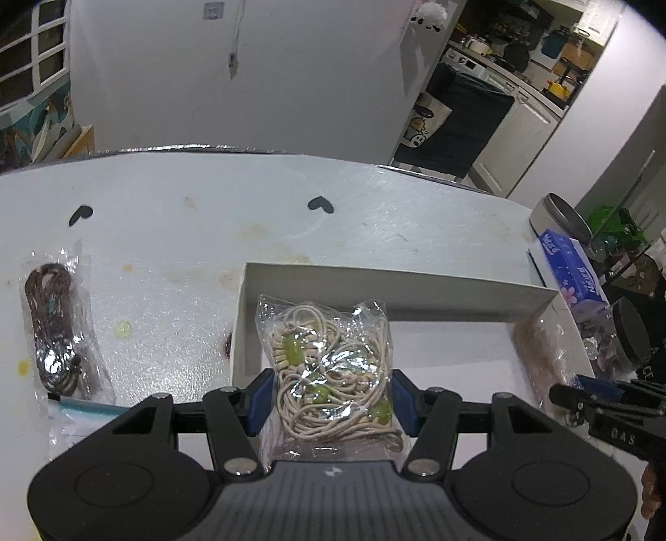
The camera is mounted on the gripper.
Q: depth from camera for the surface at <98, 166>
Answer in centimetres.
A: Around 27.3 cm
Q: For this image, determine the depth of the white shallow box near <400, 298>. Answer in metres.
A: Around 0.245 m
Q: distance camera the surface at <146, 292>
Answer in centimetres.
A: Around 21.6 cm
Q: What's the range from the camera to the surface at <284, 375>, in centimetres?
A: Around 15.1 cm
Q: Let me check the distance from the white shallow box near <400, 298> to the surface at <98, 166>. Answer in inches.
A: Around 15.0 in
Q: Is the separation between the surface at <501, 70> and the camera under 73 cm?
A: No
